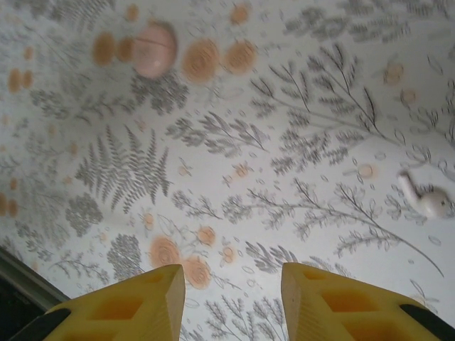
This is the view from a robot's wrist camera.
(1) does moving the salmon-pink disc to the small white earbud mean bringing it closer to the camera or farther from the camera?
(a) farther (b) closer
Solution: b
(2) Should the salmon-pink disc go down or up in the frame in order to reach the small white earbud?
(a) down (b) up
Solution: a
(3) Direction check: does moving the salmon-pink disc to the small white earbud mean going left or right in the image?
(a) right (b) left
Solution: a
